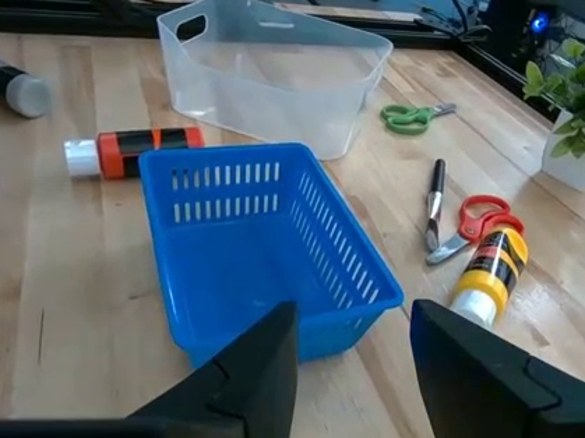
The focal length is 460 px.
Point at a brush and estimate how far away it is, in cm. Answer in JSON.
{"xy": [437, 186], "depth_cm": 40.8}
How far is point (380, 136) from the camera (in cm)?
47.8
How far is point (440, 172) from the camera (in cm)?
42.8
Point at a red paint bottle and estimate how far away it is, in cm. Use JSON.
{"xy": [105, 155], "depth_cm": 32.9}
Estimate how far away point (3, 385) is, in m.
0.219
